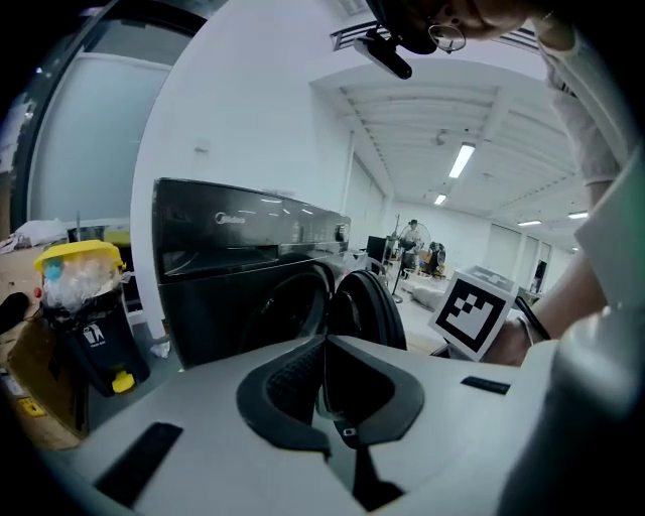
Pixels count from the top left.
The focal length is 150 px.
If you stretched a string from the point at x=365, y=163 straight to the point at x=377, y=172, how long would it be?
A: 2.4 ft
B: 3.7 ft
A
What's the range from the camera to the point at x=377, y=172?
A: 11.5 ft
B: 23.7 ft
A
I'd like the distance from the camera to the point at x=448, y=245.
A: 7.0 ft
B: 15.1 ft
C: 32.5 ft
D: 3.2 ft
B
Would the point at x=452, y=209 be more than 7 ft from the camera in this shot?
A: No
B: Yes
B
